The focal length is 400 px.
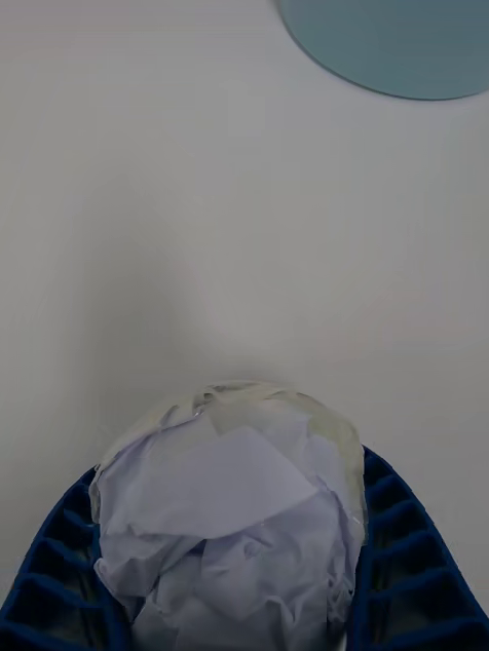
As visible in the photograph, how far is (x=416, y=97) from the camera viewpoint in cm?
21.6

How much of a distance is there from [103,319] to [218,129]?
0.381 ft

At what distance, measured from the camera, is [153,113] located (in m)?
0.208

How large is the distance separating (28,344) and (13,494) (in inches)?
2.12

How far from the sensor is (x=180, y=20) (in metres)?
0.237

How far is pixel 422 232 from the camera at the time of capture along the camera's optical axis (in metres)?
0.186

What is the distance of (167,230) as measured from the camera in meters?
0.180

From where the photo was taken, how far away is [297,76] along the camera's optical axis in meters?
0.223

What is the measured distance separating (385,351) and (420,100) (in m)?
0.152

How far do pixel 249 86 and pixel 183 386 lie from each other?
0.170 m

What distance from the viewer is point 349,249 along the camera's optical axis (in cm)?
18.0

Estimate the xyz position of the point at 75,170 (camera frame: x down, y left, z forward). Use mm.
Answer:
(-74, 81, 192)

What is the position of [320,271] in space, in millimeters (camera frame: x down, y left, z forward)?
(-23, -33, 174)

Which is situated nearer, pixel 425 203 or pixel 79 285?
pixel 79 285

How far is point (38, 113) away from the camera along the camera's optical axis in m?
0.206

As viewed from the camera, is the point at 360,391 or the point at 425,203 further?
the point at 425,203

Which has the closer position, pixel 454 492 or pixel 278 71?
pixel 454 492
